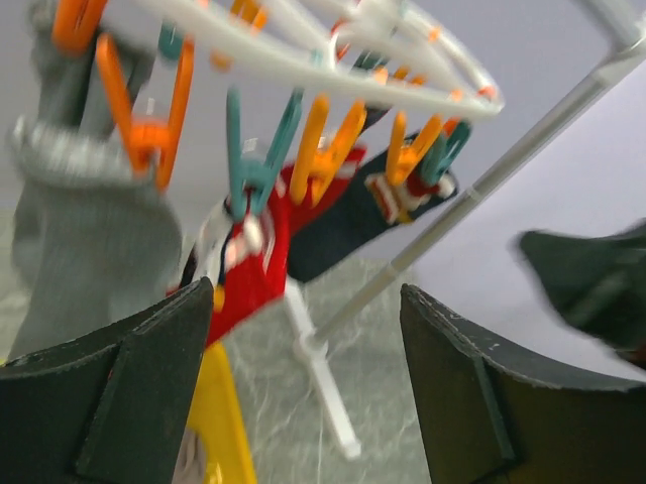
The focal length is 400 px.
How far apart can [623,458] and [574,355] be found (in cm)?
83.9

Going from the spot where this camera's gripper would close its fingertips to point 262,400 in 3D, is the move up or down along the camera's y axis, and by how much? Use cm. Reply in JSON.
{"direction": "down", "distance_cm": 21.8}

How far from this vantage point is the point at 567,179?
786mm

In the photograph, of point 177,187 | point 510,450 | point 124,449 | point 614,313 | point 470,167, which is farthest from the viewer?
point 470,167

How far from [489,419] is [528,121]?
2.720 feet

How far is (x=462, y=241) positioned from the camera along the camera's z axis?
0.97 m

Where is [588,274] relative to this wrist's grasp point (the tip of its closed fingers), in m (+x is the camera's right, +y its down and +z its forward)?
(0.179, 0.002, 0.104)

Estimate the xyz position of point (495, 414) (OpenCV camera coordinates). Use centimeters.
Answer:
(3.0, 3.0, 6.8)

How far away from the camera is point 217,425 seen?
1.692 ft

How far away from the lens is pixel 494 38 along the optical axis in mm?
601

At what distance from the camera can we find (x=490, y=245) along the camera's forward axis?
2.976ft

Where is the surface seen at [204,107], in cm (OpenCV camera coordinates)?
(-17.0, -19.9, 56.9)

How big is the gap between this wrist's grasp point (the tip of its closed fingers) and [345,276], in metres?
0.74

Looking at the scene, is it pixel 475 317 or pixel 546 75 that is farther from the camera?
pixel 475 317

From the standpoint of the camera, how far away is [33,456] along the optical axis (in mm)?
62

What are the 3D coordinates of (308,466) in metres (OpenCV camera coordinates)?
(-0.019, 0.321, 0.568)

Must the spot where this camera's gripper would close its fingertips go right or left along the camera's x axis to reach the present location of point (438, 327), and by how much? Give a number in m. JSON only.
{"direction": "right", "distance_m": 0.036}

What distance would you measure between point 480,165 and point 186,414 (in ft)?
2.72

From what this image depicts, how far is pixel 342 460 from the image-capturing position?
603mm

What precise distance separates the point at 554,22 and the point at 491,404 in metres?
0.74

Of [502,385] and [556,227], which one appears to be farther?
[556,227]

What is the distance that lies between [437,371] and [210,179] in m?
0.62

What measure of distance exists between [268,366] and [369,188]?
377mm

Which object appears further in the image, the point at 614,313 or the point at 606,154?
the point at 606,154

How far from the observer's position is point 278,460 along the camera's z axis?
1.809 ft

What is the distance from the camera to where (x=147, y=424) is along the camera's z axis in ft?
0.32

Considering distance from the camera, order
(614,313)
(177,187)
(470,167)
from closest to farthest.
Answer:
(614,313)
(177,187)
(470,167)
